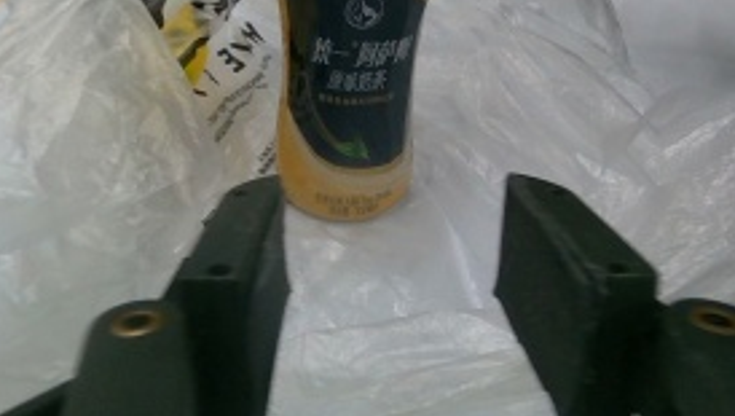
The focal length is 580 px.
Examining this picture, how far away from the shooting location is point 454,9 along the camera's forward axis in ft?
1.321

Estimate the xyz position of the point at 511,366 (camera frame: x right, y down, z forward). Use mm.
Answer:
(51, 56, 213)

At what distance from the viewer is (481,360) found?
0.702 ft

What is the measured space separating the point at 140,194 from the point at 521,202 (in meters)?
0.185

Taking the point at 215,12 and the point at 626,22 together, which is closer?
the point at 215,12

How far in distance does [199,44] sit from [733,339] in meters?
0.259

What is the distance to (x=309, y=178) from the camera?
237 mm

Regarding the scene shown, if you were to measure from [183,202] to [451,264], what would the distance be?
0.374 feet

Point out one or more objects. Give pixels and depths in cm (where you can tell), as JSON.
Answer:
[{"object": "bottle", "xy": [347, 36], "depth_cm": 19.5}, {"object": "crumpled plastic bag", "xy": [36, 173]}]

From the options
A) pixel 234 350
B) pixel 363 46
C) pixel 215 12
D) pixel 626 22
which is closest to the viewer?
pixel 234 350

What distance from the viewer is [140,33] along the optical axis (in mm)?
240

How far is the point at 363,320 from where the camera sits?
22.0 cm

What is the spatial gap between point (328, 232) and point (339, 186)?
0.022 metres

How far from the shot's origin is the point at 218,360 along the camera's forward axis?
75 mm

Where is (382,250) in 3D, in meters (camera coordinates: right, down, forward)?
(0.006, 0.018, 0.243)

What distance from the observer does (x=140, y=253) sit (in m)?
0.229

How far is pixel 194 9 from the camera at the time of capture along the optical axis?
0.274 metres

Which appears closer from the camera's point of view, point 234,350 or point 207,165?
point 234,350
